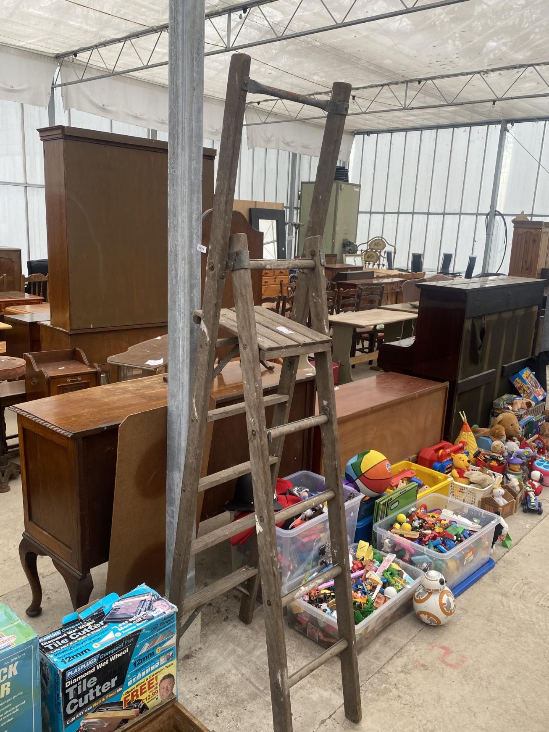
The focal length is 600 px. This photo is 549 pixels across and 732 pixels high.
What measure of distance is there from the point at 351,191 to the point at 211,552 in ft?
43.3

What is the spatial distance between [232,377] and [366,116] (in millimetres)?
14655

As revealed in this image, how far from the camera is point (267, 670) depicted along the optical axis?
97.3 inches

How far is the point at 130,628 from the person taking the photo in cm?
185

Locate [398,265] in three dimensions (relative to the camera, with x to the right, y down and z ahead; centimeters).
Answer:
(395, -317, 1907)

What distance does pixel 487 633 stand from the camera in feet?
9.15

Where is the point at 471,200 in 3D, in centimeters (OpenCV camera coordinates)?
(543, -456, 1663)

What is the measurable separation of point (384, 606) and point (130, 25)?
363 inches

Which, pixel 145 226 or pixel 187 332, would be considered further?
pixel 145 226

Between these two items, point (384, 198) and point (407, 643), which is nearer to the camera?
point (407, 643)

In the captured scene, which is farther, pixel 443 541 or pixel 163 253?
pixel 163 253

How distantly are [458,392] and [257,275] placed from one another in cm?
239

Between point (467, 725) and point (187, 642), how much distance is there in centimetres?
116

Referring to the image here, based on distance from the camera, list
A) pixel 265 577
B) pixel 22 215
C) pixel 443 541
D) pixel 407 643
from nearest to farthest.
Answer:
pixel 265 577 → pixel 407 643 → pixel 443 541 → pixel 22 215

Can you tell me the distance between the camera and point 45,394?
4.09 metres

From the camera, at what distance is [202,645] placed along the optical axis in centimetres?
259

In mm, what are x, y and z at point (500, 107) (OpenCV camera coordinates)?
(5217, -5943, 13904)

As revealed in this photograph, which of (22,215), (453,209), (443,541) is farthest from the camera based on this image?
(453,209)

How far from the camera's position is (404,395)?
4.10 meters

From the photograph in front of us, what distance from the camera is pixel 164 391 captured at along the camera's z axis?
9.31 feet

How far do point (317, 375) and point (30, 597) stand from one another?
1853 millimetres

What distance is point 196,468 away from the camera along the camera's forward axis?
2151mm

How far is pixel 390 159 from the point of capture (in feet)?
60.2
